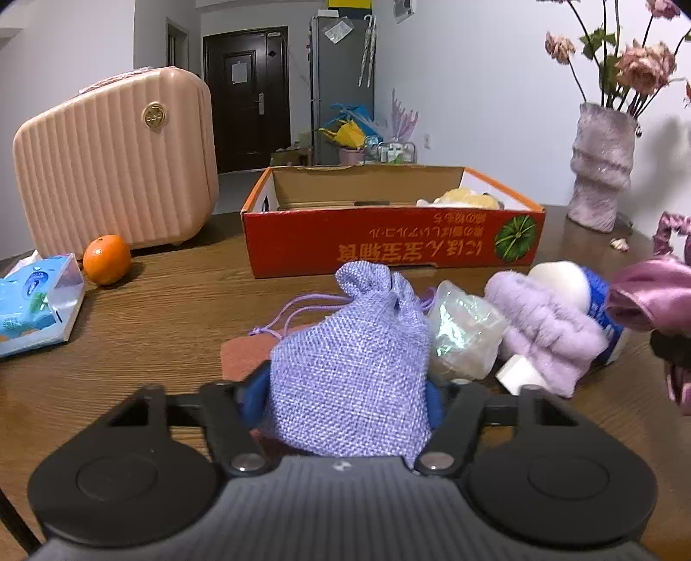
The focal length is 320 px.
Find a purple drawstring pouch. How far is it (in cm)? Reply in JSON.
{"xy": [346, 392], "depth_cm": 11.6}
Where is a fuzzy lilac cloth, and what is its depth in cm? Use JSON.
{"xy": [553, 334], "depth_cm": 17.1}
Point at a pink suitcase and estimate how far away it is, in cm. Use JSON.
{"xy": [123, 158], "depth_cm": 29.9}
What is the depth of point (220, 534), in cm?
3.8
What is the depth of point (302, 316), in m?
0.267
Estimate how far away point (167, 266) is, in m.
0.346
